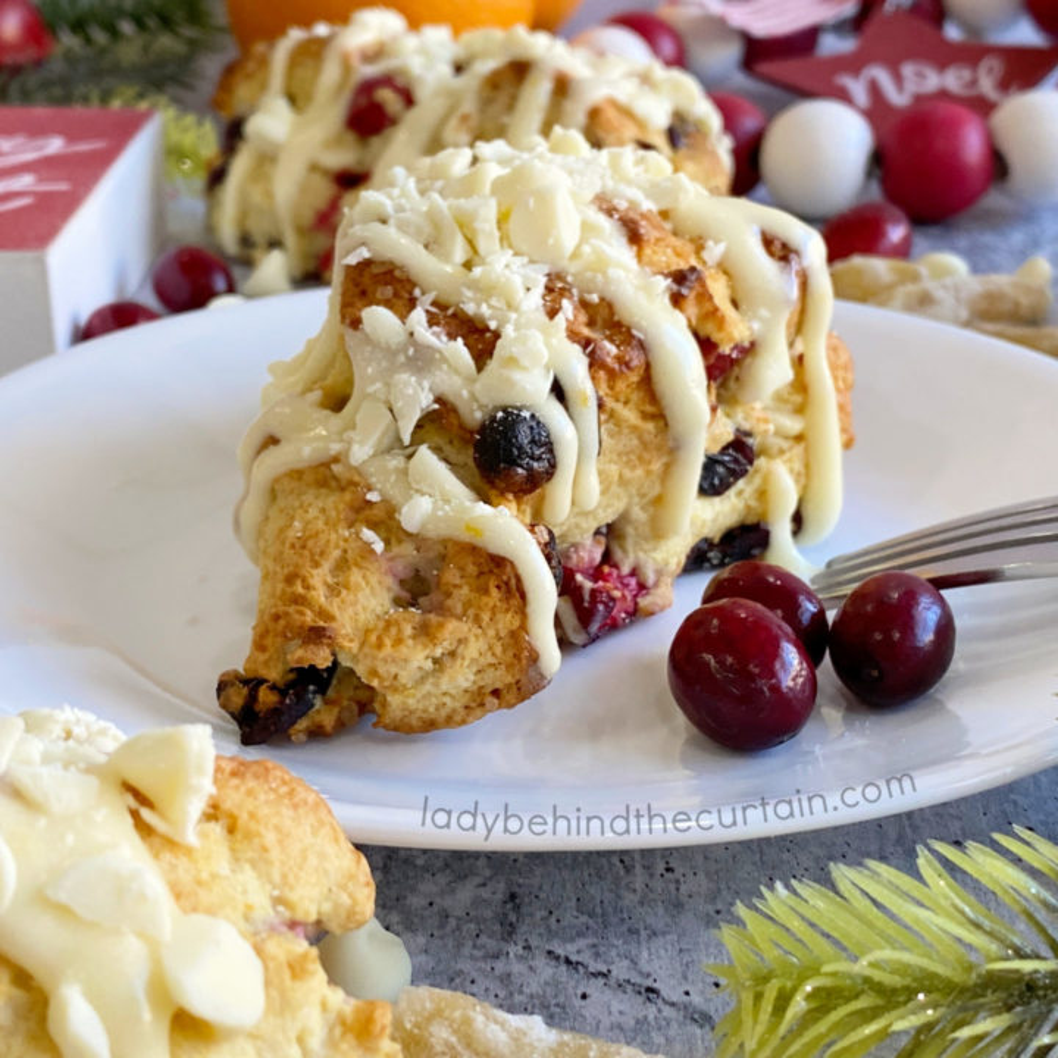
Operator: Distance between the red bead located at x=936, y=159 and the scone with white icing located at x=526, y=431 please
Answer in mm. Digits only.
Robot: 185
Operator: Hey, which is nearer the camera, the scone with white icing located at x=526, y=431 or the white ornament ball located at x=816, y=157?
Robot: scone with white icing
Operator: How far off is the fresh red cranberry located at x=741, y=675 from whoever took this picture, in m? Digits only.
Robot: 0.264
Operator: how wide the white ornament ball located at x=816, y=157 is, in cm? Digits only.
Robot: 2.2
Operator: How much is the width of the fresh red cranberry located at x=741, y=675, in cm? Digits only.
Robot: 1.8
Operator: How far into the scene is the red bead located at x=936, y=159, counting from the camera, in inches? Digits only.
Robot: 17.0
